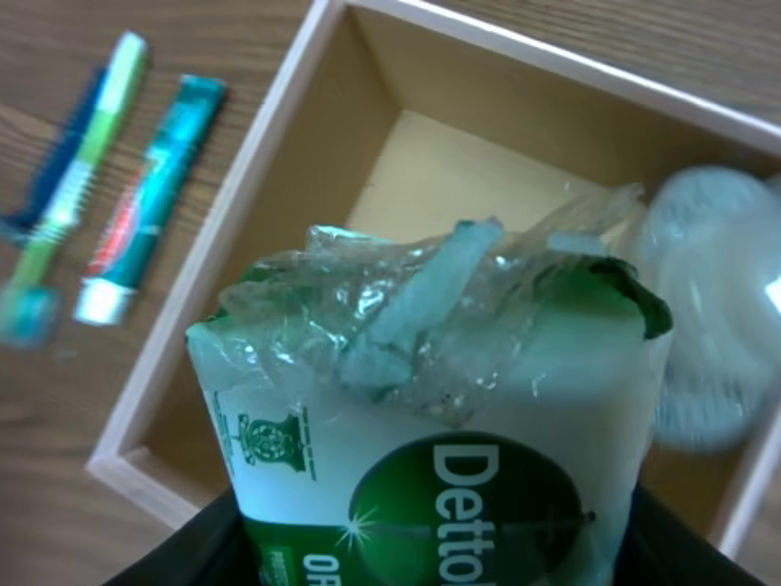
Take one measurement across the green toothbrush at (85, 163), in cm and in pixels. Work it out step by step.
True size ≈ 20.0 cm
Opposite edges: (8, 344), (139, 37)
Size in pixels = √((139 − 8)² + (344 − 37)²) = 334 px
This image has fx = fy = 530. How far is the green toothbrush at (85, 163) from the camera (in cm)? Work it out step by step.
Depth = focal length × true size / size in pixels = 530 × 20.0 / 334 = 31.7 cm
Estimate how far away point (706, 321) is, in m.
0.16
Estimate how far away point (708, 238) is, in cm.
15.7
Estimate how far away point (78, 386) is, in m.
0.30
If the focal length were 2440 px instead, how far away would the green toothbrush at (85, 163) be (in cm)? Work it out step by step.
Depth = focal length × true size / size in pixels = 2440 × 20.0 / 334 = 146.1 cm
